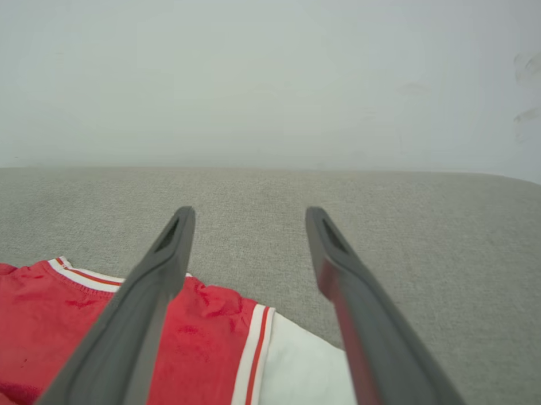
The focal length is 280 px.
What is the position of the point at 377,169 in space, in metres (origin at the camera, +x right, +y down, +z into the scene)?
(0.218, -0.069, 0.591)

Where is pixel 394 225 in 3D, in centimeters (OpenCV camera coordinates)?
(13.4, 2.5, 31.5)

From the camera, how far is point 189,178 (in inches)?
16.16

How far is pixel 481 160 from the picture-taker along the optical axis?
561 mm

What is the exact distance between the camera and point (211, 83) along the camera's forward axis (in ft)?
1.661

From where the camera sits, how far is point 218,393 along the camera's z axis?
177 mm

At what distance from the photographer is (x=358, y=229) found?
0.308 m

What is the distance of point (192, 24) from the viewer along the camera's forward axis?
448 mm

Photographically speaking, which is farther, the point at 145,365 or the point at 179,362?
the point at 179,362

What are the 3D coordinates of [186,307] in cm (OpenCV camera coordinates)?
(-6.8, 8.6, 22.3)

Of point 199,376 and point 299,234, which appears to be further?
point 299,234

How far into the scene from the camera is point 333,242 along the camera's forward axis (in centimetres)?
9.4

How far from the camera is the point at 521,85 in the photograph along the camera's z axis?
0.473 m

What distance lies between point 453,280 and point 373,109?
1.157 feet

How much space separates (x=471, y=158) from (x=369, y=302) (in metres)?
0.615

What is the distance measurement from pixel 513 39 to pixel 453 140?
0.174 m

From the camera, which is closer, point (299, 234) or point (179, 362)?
point (179, 362)

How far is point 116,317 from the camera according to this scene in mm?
62

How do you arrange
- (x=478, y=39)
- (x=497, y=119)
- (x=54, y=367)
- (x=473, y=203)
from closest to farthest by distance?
1. (x=54, y=367)
2. (x=473, y=203)
3. (x=478, y=39)
4. (x=497, y=119)

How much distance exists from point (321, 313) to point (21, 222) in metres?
0.381

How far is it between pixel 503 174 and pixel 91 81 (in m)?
0.835

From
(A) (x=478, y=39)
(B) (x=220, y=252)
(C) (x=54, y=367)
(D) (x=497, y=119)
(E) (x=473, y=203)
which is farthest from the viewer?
(D) (x=497, y=119)
